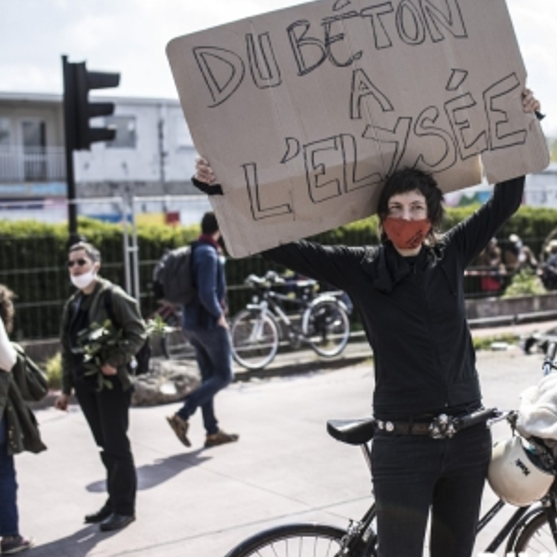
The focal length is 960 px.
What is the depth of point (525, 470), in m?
3.342
